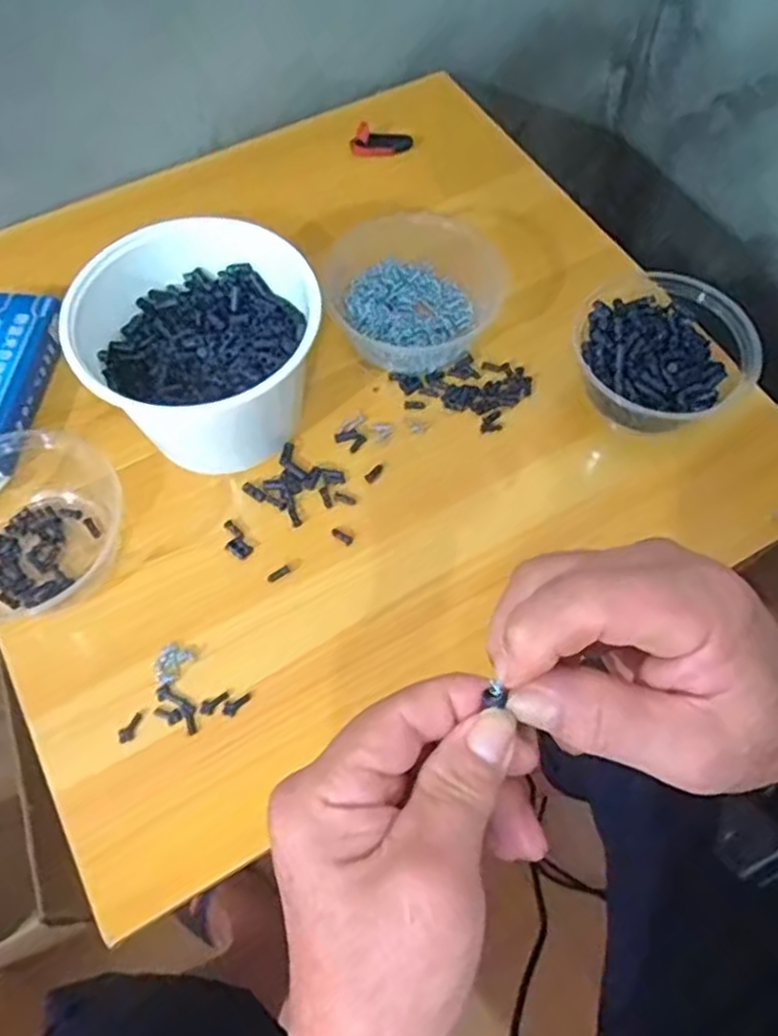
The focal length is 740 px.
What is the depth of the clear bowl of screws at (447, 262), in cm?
60.0
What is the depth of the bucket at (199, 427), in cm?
53.4
